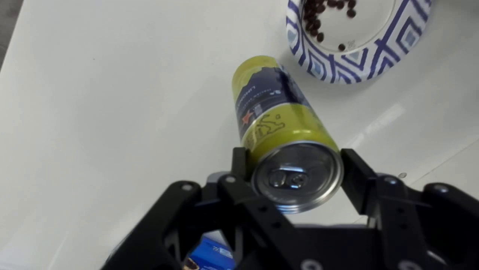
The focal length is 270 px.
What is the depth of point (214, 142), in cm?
40.8
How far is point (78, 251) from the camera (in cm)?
54.7
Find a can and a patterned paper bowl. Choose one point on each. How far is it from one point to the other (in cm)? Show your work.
Can: pixel (288, 143), depth ≈ 14.4 cm
Patterned paper bowl: pixel (378, 35), depth ≈ 32.4 cm
Offset in the image plane ≈ 18.4 cm
Depth offset = 32.4 - 14.4 = 18.0 cm
Distance = √(offset in the image plane² + depth offset²) = √(18.4² + 18.0²) = 25.7 cm
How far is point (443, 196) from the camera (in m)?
0.110
